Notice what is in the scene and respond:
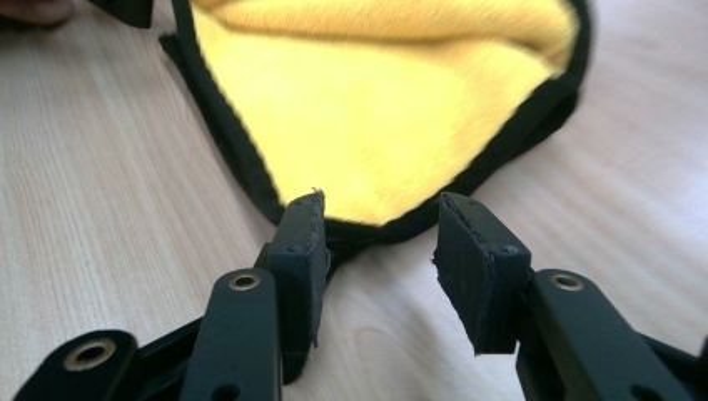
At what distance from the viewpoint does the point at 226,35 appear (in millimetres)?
216

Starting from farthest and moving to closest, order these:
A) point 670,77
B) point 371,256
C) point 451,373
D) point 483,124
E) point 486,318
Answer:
1. point 670,77
2. point 483,124
3. point 371,256
4. point 451,373
5. point 486,318

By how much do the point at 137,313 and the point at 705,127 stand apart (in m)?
0.26

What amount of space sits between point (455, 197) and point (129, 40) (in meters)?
0.26

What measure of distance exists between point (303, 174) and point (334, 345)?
0.07 meters

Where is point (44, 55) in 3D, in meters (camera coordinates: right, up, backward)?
(-0.213, 0.100, -0.249)

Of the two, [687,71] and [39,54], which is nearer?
[687,71]

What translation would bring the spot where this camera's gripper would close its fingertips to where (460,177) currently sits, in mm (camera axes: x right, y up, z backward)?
(36, 16, -40)

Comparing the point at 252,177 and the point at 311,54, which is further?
the point at 311,54

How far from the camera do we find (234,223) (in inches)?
6.31

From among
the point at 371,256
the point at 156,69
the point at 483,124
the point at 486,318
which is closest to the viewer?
the point at 486,318

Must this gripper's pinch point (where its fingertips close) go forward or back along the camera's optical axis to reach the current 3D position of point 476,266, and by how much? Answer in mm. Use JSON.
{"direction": "back", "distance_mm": 37}

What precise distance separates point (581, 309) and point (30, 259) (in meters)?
0.20

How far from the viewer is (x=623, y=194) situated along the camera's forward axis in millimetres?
153

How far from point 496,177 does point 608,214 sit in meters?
0.05

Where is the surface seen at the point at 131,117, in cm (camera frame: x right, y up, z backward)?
(-12.7, 4.7, -20.5)

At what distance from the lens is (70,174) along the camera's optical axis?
185mm

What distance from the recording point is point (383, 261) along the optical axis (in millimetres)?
145

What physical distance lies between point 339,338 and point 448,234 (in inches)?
2.49

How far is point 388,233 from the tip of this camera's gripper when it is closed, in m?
0.03

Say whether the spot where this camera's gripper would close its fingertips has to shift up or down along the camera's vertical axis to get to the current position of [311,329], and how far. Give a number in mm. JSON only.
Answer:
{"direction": "down", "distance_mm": 20}

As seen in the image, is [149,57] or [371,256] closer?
[371,256]

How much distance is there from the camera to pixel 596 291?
0.07m

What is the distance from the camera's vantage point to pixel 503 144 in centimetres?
15.7

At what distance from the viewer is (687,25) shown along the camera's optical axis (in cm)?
21.1

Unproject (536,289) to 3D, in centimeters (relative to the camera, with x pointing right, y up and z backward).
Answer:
(3.4, -1.6, -6.6)

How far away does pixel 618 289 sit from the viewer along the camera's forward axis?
0.13 meters
